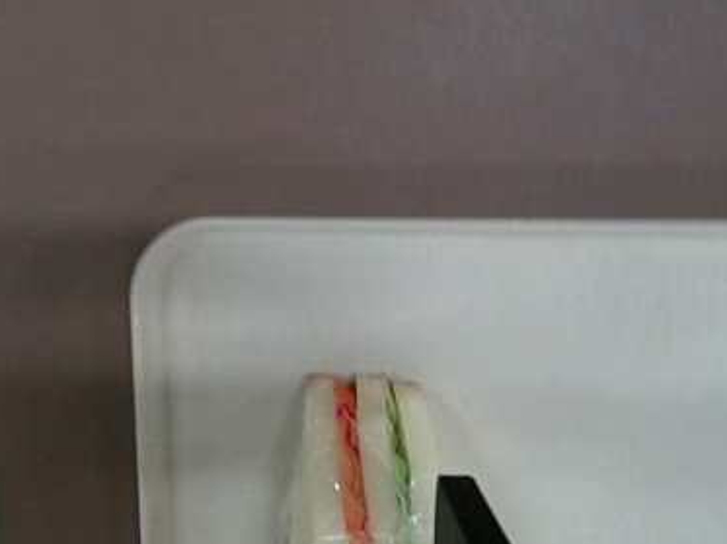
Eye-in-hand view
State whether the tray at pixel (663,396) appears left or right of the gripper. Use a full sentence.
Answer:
For alignment with the tray, the direction of travel is right.
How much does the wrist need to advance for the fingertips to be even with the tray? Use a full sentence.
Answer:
Looking down the gripper's axis, the fingertips are behind the tray by 12.7 centimeters.
